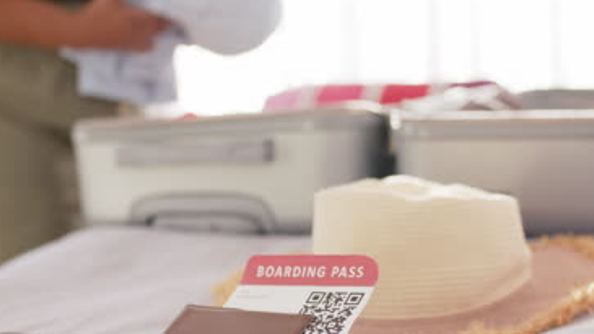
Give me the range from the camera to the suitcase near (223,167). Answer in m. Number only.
1.529

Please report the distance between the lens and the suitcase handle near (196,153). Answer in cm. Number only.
153.2

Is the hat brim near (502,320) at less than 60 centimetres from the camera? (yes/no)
no

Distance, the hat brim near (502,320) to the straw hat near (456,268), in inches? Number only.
2.6

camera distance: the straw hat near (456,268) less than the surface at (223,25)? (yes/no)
yes

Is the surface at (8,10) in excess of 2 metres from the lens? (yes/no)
no

